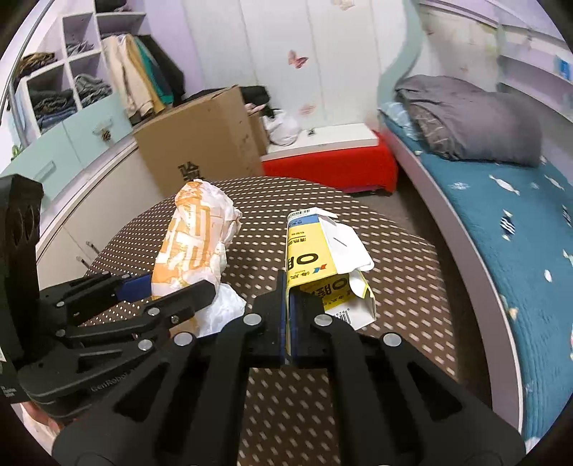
Give me the range from the camera to the surface at <331, 69>. (in millimetres)
Answer:
About 1139mm
What's the camera depth reading for the yellow cardboard carton near <315, 265> (millimetres)?
Answer:
About 99mm
Depth of the surface at <284, 408> from the viewer (millimetres)?
Answer:
About 126mm
For the log: distance between the yellow cardboard carton near <315, 265> and the surface at <355, 197> (millimetres)?
Answer:
About 1376mm
I want to know how far the surface at <280, 323> is from the camera. (in millimetres)
Answer:
About 78mm
Given 120mm, is the surface at <341, 341> nearer the camera than that? Return a boolean.
Answer:
True
Looking at this photo, is the surface at <316, 200> farther from the camera than the surface at <364, 196>? Return a boolean.
Answer:
False
The surface at <355, 197> — depth (millimetres)?
Answer:
About 1395mm
